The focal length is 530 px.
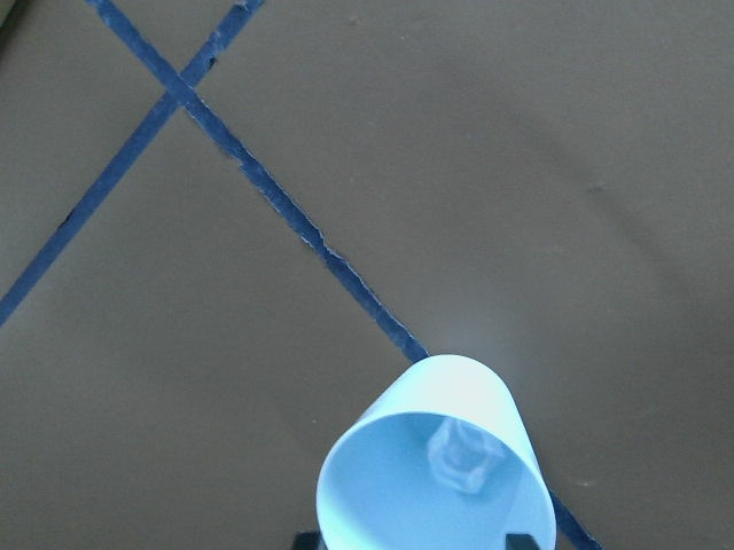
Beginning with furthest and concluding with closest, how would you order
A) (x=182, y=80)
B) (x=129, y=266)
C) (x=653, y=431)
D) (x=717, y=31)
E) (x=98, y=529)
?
(x=98, y=529)
(x=129, y=266)
(x=182, y=80)
(x=653, y=431)
(x=717, y=31)

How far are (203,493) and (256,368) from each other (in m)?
0.082

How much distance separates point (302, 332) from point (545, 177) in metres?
0.132

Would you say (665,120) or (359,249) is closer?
(665,120)

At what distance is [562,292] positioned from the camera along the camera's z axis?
0.744 feet

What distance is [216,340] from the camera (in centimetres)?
27.0

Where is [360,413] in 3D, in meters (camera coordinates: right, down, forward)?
(-0.004, 0.068, 0.258)

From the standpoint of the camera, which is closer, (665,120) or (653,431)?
(665,120)

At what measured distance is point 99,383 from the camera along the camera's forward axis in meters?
0.292

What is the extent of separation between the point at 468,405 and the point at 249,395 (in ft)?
0.449

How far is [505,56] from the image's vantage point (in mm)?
216

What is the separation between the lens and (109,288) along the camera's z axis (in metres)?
0.280

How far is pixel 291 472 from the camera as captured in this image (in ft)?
0.896

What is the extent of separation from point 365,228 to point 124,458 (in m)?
0.192

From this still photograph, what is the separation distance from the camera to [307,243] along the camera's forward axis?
24.9cm

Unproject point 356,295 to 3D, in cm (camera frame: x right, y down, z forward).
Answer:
(-0.6, 1.0, 24.8)

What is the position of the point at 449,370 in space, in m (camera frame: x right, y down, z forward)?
(0.033, 0.039, 0.215)

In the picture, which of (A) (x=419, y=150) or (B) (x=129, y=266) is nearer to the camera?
(A) (x=419, y=150)

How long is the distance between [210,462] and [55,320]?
0.116m

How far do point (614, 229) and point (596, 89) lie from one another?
2.22 inches

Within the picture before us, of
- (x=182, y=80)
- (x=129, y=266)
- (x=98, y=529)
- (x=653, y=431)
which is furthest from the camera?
(x=98, y=529)

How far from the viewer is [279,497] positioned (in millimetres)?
278

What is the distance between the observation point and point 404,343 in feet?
0.810
